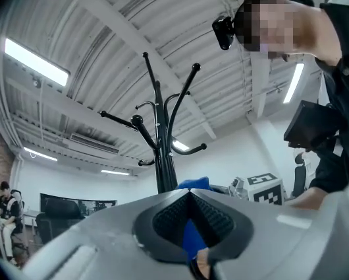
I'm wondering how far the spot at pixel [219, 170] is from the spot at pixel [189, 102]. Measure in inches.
Roughly 77.4in in a straight line.
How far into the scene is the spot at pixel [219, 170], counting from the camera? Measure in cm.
Its depth is about 251.5cm.
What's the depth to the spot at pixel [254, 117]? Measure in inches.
Close to 91.3in.
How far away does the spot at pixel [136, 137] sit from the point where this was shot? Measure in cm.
Depth: 254.2cm.
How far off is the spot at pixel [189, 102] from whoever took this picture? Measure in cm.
That's 174.9cm.
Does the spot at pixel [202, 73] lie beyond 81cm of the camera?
yes
